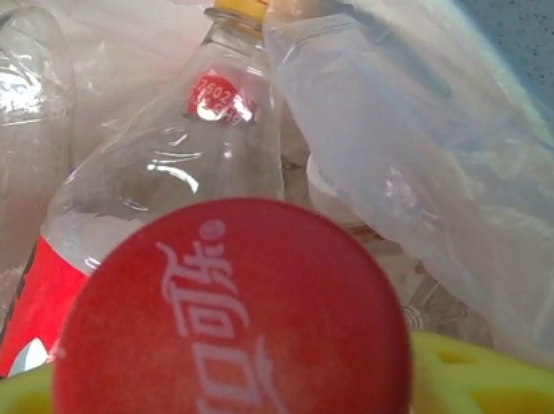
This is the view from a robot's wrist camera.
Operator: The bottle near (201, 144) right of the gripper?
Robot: nope
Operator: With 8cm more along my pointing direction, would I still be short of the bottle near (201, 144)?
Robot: nope
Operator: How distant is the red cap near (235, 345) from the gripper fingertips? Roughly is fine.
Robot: 0.04m
